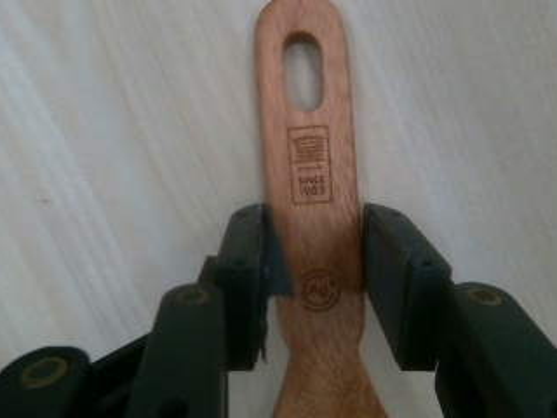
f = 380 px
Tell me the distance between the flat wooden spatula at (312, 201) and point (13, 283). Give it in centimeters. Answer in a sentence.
That's roughly 9.5 cm.
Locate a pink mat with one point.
I can't spot any pink mat.
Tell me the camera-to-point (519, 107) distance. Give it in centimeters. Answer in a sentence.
I'd say 11.0 cm.
